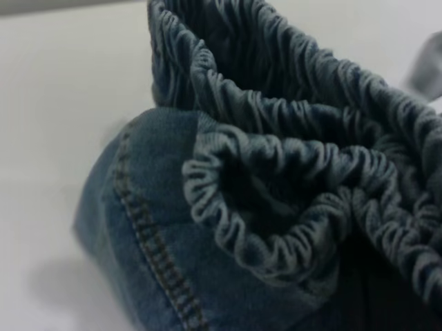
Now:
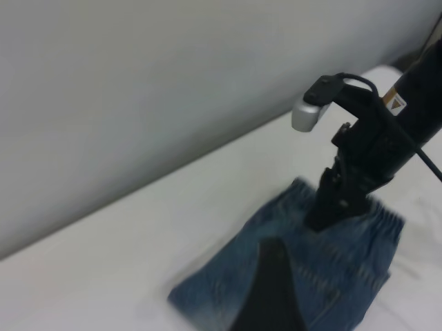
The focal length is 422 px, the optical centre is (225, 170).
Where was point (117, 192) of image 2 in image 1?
out of view
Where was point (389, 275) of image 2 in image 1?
out of view
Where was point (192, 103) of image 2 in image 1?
out of view
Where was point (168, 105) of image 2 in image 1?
out of view
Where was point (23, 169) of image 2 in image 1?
out of view
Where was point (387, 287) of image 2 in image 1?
out of view
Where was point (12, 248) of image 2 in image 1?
out of view
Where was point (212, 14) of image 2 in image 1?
out of view
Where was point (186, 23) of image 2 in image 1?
out of view
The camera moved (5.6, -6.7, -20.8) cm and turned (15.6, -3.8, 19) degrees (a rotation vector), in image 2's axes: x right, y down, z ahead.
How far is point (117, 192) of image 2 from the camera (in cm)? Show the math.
In image 1: out of view, so can't triangulate
Estimated depth ≈ 66.3 cm
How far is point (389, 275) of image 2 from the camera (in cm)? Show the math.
In image 1: out of view, so can't triangulate
Estimated depth ≈ 53.7 cm
